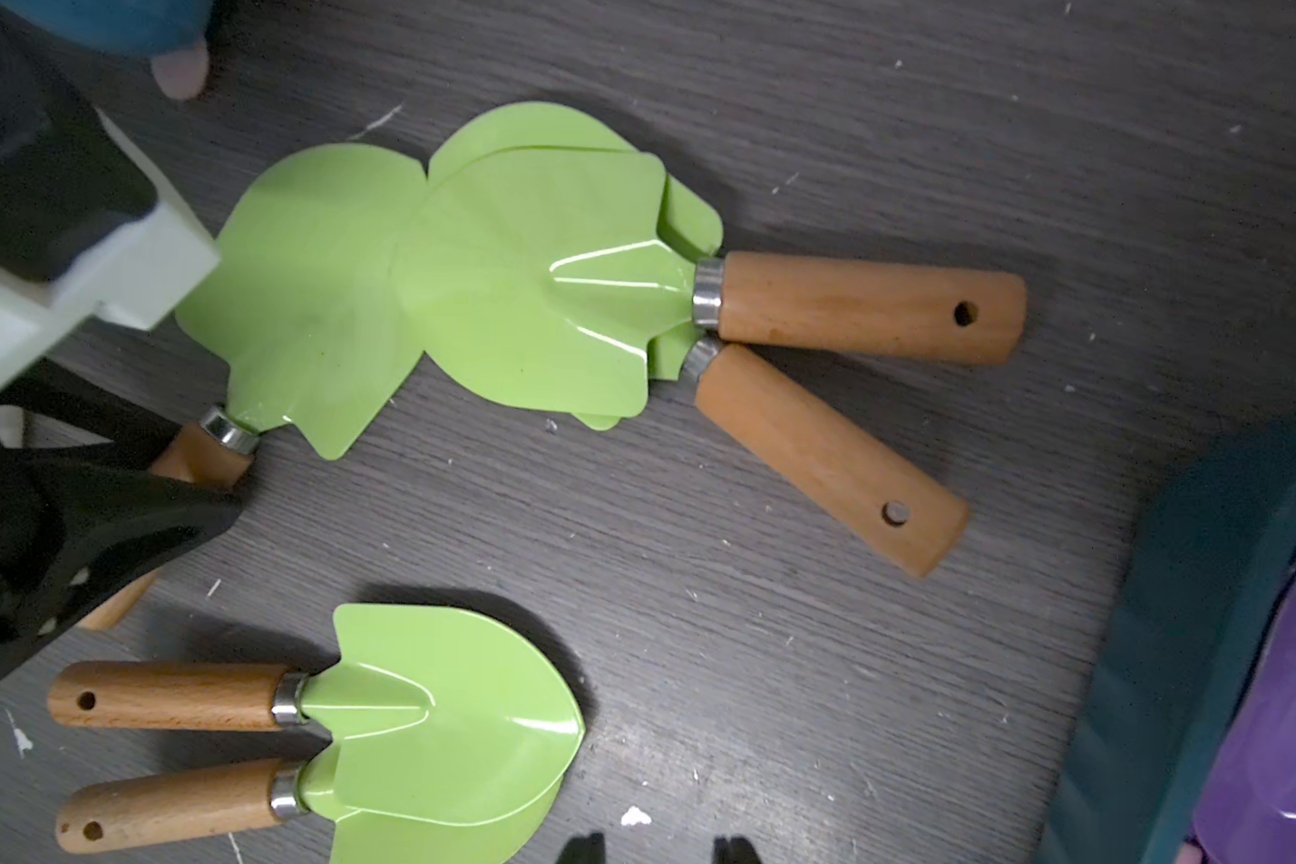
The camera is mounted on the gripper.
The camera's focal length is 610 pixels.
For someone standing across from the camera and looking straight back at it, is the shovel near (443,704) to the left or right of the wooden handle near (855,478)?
right
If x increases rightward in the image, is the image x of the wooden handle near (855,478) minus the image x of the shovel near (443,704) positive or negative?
positive
